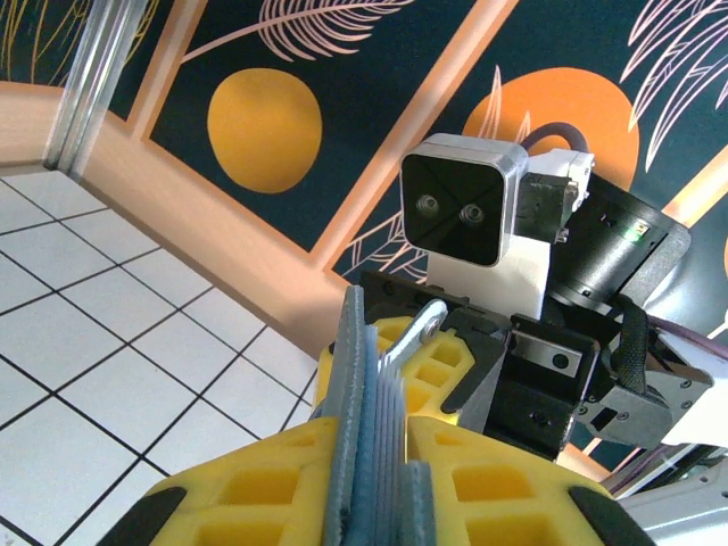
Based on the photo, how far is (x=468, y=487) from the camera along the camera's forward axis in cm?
7.2

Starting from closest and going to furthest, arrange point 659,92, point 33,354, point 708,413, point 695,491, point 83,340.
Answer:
point 708,413 < point 695,491 < point 33,354 < point 83,340 < point 659,92

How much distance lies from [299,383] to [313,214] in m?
0.250

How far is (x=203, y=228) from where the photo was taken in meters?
0.725

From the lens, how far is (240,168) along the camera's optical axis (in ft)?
2.242

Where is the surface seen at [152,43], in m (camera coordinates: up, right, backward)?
(0.338, -0.305, -0.650)

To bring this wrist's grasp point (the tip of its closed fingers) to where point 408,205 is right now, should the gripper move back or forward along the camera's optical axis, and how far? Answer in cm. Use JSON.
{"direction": "forward", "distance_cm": 8.4}

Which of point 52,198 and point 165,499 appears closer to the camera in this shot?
point 165,499

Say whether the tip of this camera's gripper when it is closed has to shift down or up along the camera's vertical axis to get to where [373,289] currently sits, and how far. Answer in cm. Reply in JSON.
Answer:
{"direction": "up", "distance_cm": 2.8}

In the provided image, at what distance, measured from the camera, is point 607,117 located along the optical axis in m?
0.558

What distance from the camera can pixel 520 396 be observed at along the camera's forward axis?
0.578 feet

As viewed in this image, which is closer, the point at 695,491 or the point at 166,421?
the point at 695,491

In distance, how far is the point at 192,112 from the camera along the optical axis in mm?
671

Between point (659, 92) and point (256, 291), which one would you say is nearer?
point (659, 92)

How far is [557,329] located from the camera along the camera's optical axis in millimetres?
177

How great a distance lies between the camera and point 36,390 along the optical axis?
404mm

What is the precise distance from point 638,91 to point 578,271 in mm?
451

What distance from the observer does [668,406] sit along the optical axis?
0.815ft

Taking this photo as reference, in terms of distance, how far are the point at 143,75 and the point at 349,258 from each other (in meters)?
0.413

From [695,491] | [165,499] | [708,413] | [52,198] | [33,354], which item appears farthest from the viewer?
[52,198]

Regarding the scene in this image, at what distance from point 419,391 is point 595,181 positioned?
0.145 meters

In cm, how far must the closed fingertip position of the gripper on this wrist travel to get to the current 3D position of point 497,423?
10.6

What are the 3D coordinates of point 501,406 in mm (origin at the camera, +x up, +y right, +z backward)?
(-53, 56, -180)

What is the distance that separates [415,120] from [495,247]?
1.591 feet

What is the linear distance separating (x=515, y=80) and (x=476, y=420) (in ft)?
1.762

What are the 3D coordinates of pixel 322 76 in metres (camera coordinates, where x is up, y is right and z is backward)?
(0.273, -0.054, -0.617)

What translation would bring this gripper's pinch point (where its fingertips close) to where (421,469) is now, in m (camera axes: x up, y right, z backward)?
(0.005, 0.008, 0.025)
